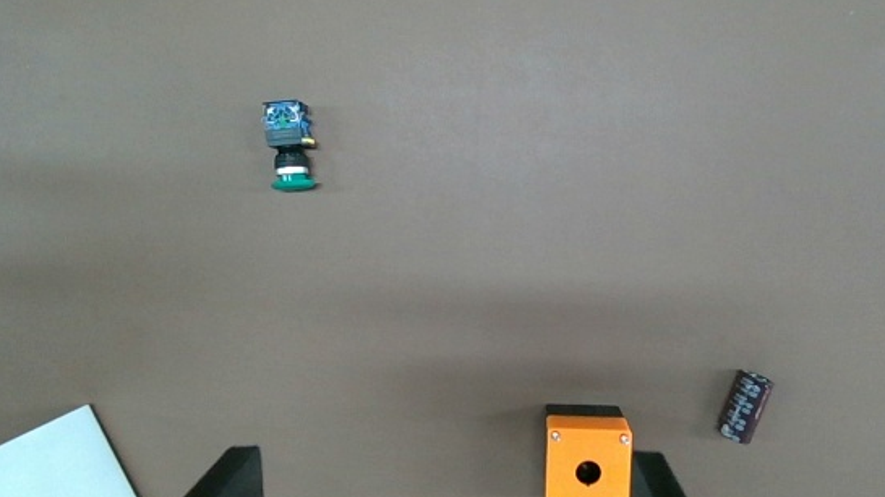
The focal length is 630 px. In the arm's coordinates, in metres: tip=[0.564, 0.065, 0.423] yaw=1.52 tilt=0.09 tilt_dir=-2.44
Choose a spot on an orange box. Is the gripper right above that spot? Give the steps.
Orange box: pixel (589, 439)
Going straight down, the gripper lands at: (505, 277)
Error right in the picture ≈ 0.073 m
Error up in the picture ≈ -0.133 m
Picture right, in the arm's axes = (cos(yaw), sin(yaw)) = (cos(1.52), sin(1.52)) = (0.051, 0.999)
Picture up, in the arm's axes = (-sin(yaw), cos(yaw)) = (-0.999, 0.051)
Move = error right × picture right + error up × picture up = 0.073 × (0.051, 0.999) + (-0.133) × (-0.999, 0.051) = (0.137, 0.066) m
New position = tip + move = (0.564, 0.065) + (0.137, 0.066) = (0.701, 0.131) m
Length of the move = √(0.137² + 0.066²) = 0.152 m
Lined up (within 0.02 m)? 0.152 ≥ 0.02, so no
